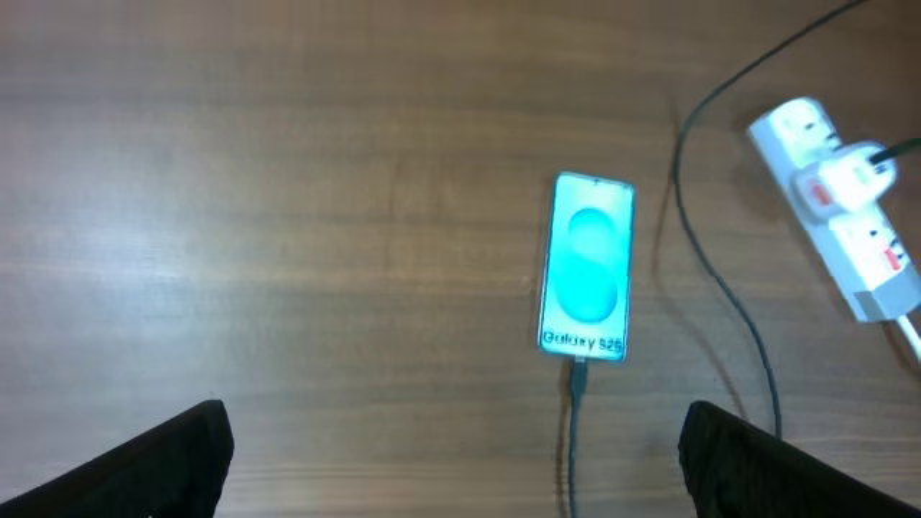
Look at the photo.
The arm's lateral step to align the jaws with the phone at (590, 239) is 104 mm to the right.
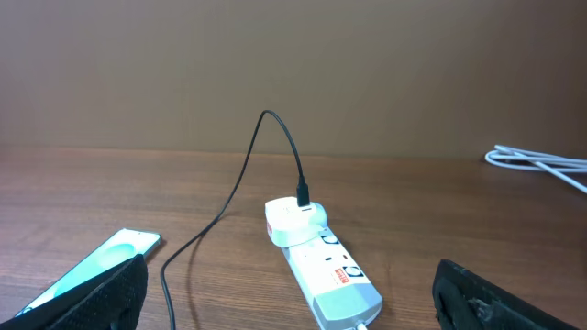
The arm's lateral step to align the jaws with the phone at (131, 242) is 206 mm to the left.
